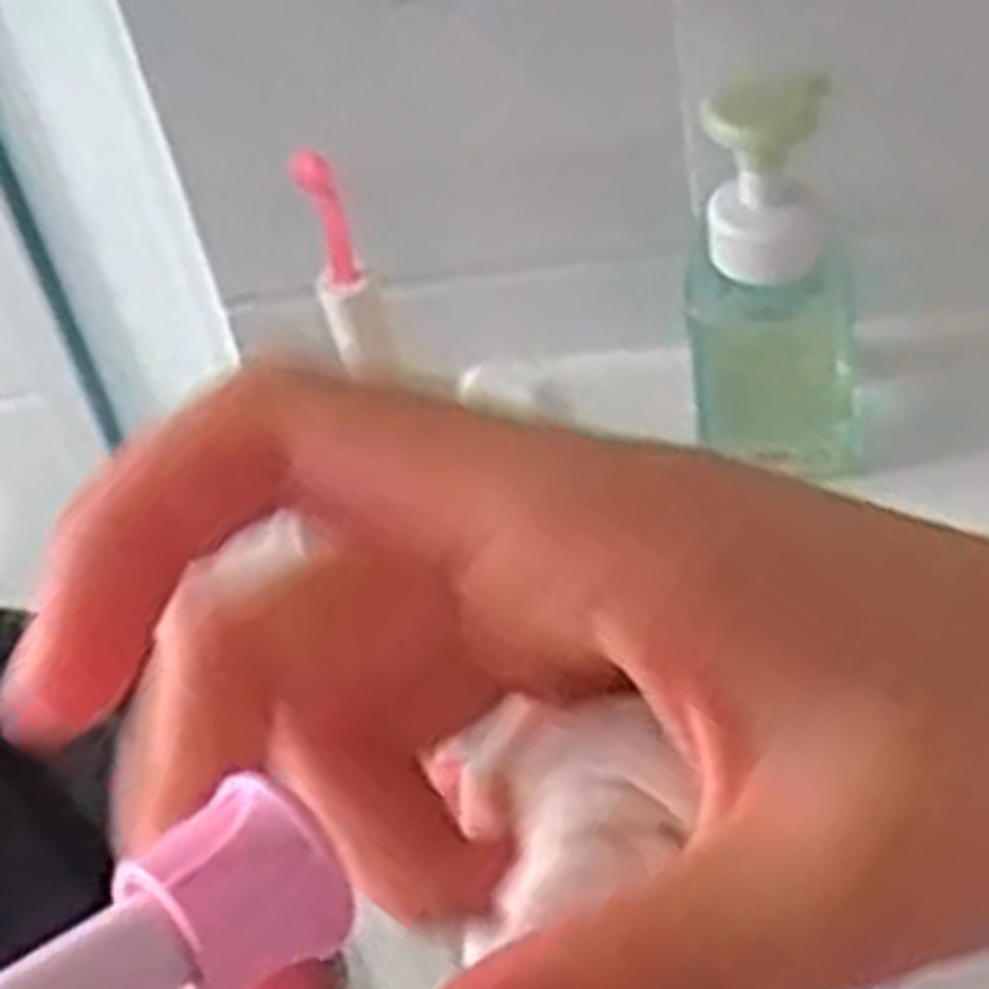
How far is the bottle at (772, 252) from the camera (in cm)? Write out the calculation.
Endpoints: (757, 74), (777, 467)
Physical size ≈ 16.2 cm
Size in the image = sqrt((777 - 757)^2 + (467 - 74)^2) = 394 px
Focal length ≈ 1860 px
Depth = focal length * physical size / size in the image = 1860 * 16.2 / 394 = 76.5 cm
